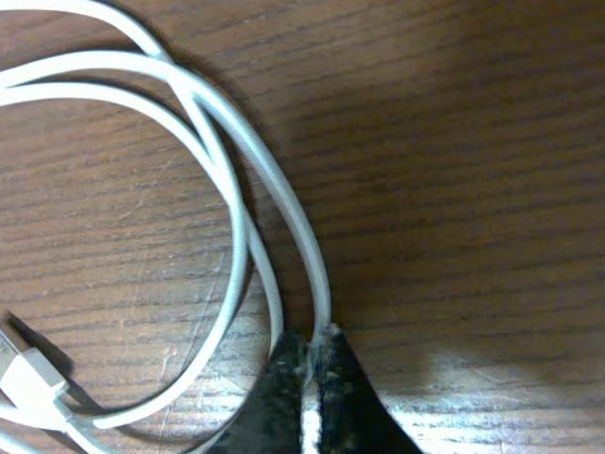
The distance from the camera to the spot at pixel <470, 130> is 3.4 in.
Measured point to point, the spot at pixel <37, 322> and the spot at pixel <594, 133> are 5.7 in apart.
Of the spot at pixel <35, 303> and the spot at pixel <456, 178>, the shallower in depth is the spot at pixel <456, 178>.
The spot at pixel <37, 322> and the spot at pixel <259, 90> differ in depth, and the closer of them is the spot at pixel <259, 90>.
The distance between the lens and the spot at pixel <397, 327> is 3.7 in.
